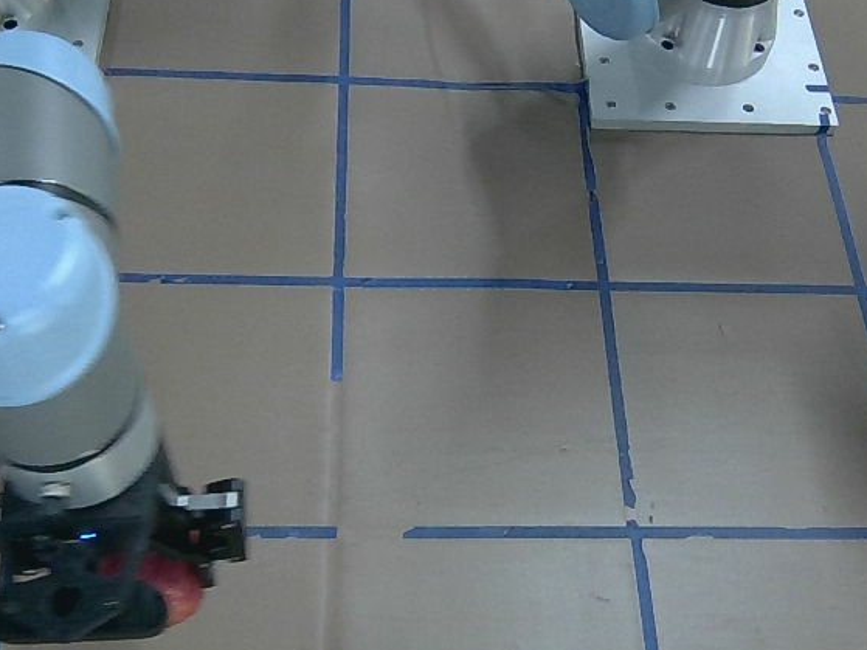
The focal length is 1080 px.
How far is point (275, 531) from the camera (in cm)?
85.1
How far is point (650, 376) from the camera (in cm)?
93.9
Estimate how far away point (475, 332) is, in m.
0.948
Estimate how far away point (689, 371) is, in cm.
94.4
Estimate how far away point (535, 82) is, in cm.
109.8
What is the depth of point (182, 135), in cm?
104.1
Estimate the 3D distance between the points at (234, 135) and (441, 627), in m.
0.517
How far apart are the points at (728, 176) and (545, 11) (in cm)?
27.7
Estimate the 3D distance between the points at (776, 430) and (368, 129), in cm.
47.6
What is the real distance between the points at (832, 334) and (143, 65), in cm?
71.5
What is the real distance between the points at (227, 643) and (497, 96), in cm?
60.0
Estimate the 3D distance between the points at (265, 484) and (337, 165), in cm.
33.4
